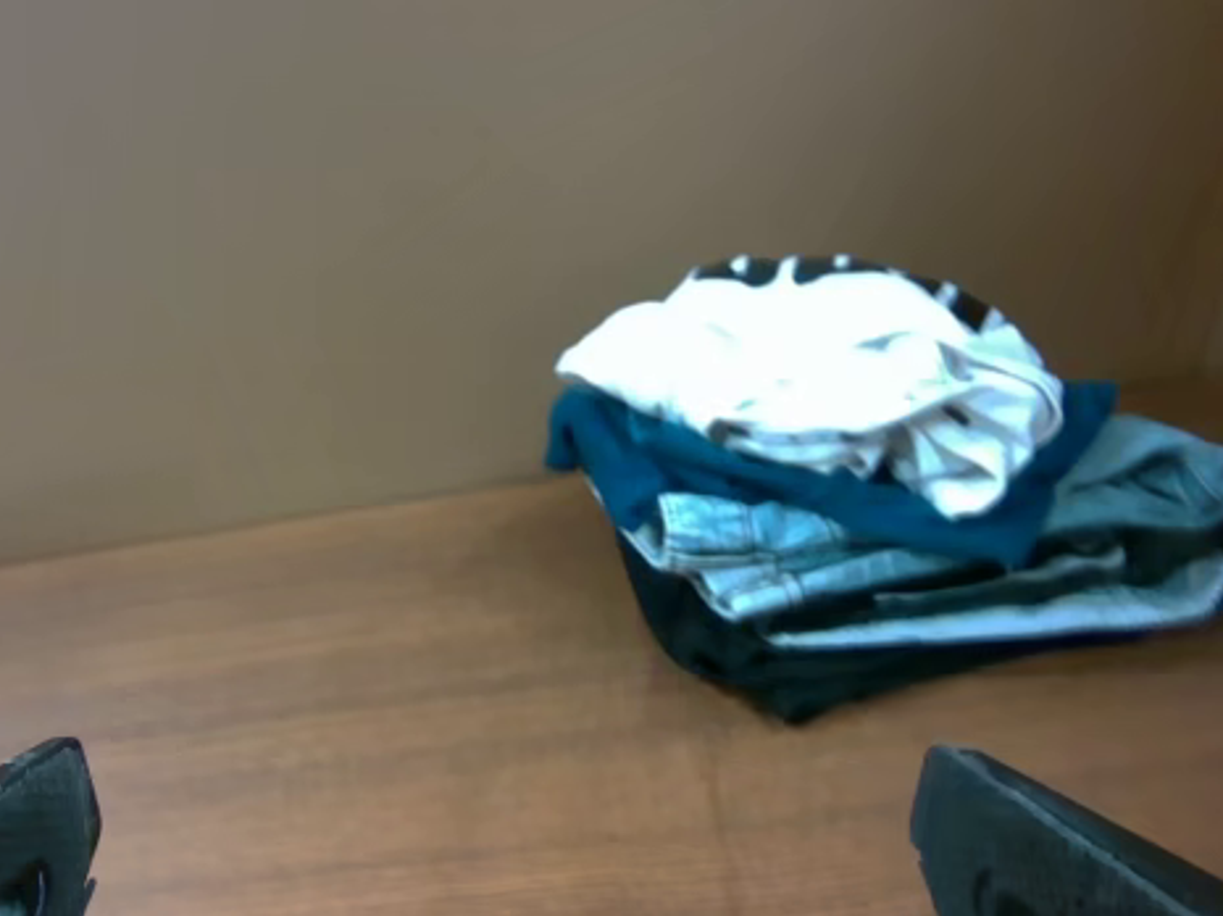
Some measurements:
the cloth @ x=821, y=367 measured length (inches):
8.1
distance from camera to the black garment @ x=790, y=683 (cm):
38.5
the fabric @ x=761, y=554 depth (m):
0.406
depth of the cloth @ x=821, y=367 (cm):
39.8
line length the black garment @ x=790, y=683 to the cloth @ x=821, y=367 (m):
0.146
